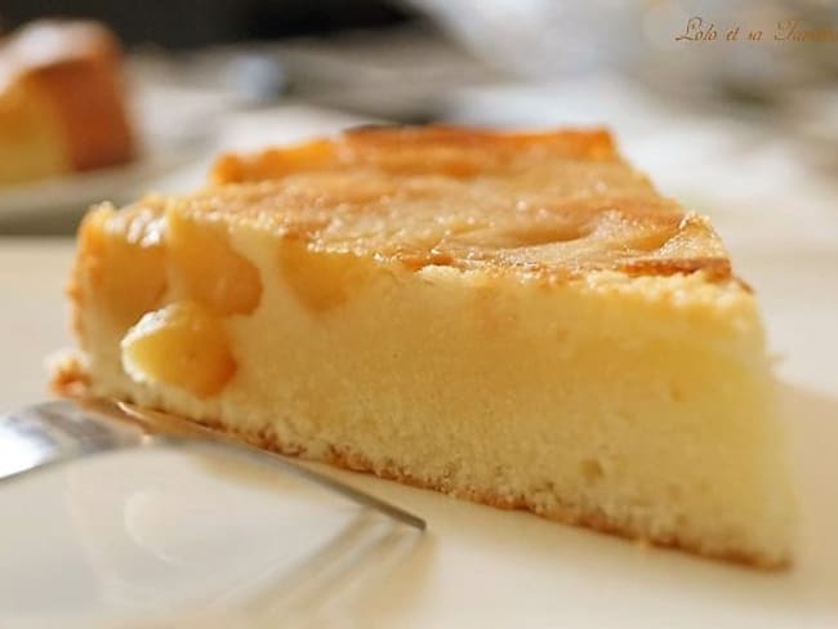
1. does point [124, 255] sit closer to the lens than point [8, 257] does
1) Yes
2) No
1
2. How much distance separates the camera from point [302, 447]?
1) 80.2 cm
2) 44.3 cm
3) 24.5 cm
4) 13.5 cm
3
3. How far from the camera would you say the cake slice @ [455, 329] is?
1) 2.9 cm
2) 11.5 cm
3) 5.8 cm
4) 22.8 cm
4
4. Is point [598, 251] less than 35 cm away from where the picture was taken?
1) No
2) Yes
2
